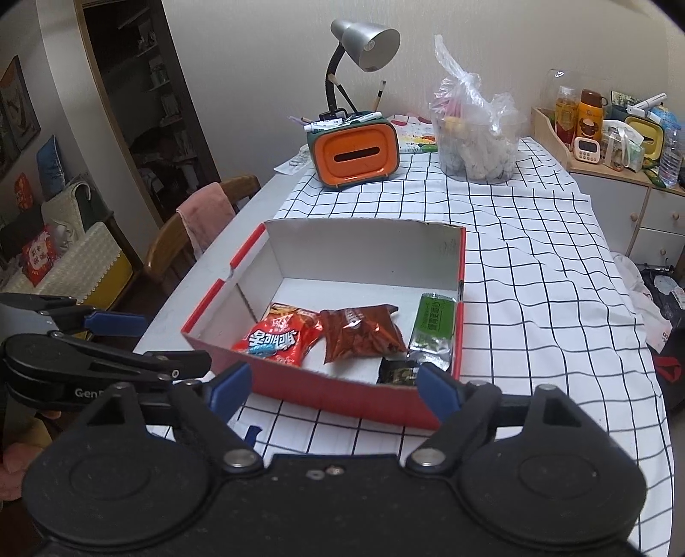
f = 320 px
Which of these two is further from the camera: pixel 82,260, pixel 566,458? Reply in plain English.
=> Given pixel 82,260 and pixel 566,458, the farther one from the lens is pixel 82,260.
Find the distance between the orange holder near 353,152 and the camera. In mm, please. Roughly is fine. Reply in plain English.
=> Along the camera's viewing axis, the orange holder near 353,152 is 643 mm out.
Estimate the camera's range to the plastic bag near 475,133. In mm, please. Roughly is fine. Reply in plain English.
=> The plastic bag near 475,133 lies at roughly 547 mm from the camera.
Is pixel 515,337 located more distant from the camera compared to pixel 530,415? Reply YES or NO.
=> YES
Let me know whether pixel 371,378 is farther from the camera than 800 mm. Reply YES or NO.
=> NO
Between the plastic bag near 475,133 and the orange holder near 353,152, how far is it in mm? Roughly is fine. Reply in plain English.
=> The real-world distance between the orange holder near 353,152 and the plastic bag near 475,133 is approximately 265 mm.
How far is pixel 427,308 from where the picture was taken in mm? Roughly is fine. Reply in plain English.
=> The distance from the camera to pixel 427,308 is 378 mm.
